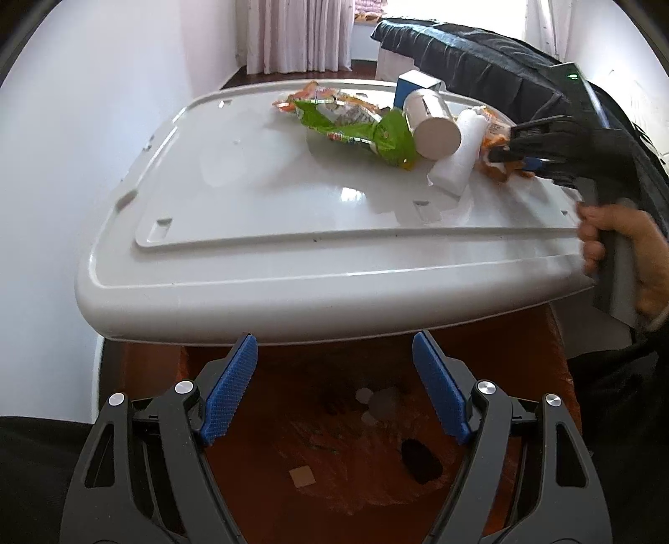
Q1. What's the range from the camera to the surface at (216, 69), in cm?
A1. Around 99.4 centimeters

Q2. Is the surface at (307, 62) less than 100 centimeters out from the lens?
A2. No

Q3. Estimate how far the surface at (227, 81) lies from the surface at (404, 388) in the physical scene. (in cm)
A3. Around 183.0 centimeters

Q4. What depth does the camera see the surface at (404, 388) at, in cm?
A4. Around 41.8 centimeters

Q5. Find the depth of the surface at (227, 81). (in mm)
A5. Around 1211 millimeters

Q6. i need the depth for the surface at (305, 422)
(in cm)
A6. Around 38.4 centimeters

